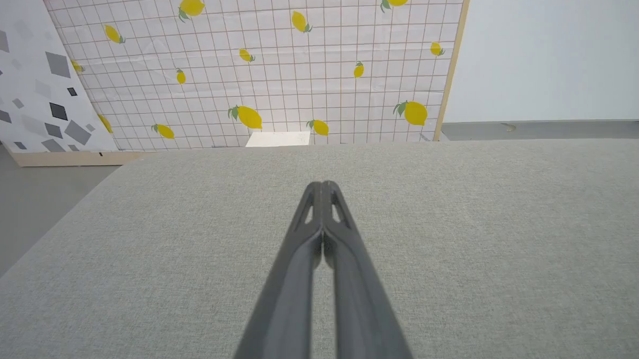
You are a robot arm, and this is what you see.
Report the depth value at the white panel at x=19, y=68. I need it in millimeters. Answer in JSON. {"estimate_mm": 826}
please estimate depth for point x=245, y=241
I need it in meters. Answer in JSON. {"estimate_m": 0.288}
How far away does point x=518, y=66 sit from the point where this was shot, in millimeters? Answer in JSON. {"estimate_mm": 976}
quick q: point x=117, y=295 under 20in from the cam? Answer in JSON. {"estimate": true}
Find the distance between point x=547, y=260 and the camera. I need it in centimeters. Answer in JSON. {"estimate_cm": 25.2}
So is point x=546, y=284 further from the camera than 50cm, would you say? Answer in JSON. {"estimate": false}
